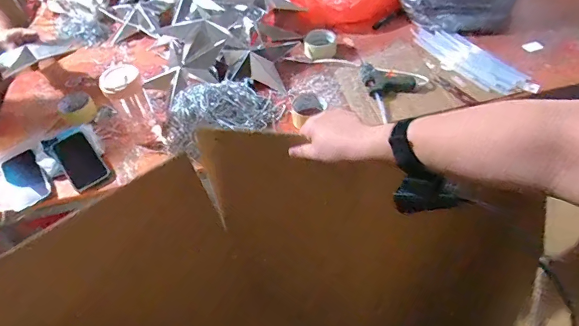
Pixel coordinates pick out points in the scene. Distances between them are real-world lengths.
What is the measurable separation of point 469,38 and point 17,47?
3.933 feet

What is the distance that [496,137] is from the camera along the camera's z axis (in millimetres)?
384

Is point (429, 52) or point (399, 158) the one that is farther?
point (429, 52)

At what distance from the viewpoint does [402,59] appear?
1.020 meters

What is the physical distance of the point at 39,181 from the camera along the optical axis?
3.085ft

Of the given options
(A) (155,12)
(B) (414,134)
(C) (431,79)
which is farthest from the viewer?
(A) (155,12)

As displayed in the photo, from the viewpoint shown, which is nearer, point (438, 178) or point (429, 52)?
point (438, 178)

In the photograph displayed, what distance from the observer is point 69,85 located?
1.101 m

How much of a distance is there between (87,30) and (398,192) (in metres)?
1.149

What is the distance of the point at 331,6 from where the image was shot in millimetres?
1299

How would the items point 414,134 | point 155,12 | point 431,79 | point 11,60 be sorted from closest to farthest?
point 414,134 < point 431,79 < point 11,60 < point 155,12

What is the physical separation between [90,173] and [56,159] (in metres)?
0.078

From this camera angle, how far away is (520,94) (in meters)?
0.929

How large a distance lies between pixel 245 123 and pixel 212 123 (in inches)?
2.94

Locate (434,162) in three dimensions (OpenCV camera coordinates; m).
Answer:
(0.155, 0.000, 0.429)

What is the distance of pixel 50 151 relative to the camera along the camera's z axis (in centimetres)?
87.1

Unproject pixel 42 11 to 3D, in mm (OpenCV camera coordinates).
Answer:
(-850, -522, 1350)

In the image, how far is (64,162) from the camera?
0.875 m

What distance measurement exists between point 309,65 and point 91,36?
697 millimetres

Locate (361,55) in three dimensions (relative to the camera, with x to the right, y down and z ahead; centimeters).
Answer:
(18.7, -27.8, 103.7)

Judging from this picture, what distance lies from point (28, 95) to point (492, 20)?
1.255 meters

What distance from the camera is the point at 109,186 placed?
0.860m

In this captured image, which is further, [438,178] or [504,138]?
[438,178]
